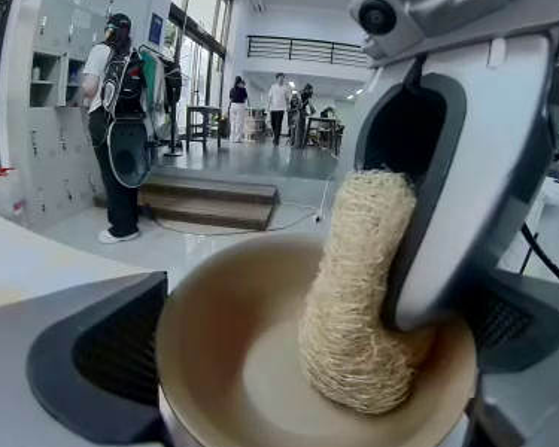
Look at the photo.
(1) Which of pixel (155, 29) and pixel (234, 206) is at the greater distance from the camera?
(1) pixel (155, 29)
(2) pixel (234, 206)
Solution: 1
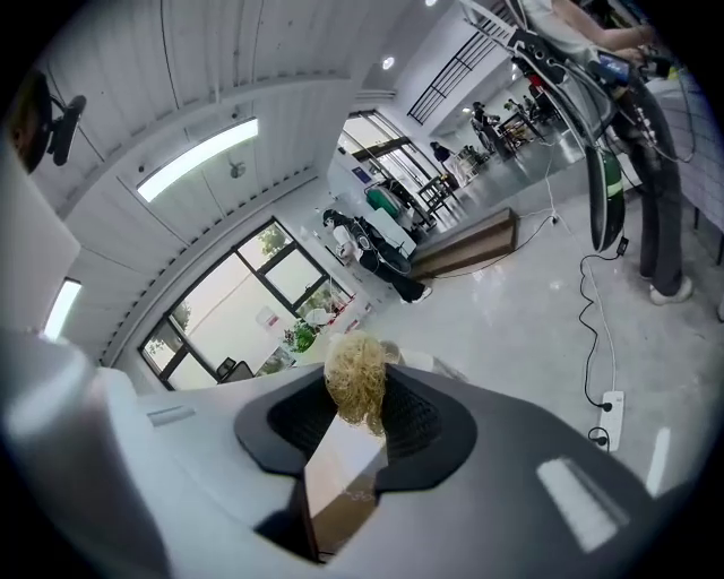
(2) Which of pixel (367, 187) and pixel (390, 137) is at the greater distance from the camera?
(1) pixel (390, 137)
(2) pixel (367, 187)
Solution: 1
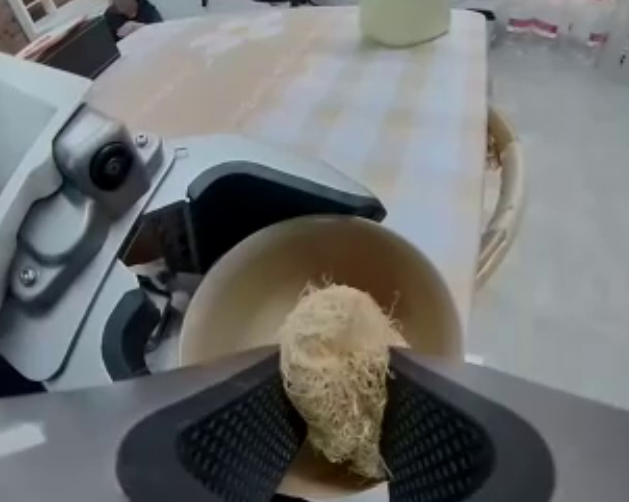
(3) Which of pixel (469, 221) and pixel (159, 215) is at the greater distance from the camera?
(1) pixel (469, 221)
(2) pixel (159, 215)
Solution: 1
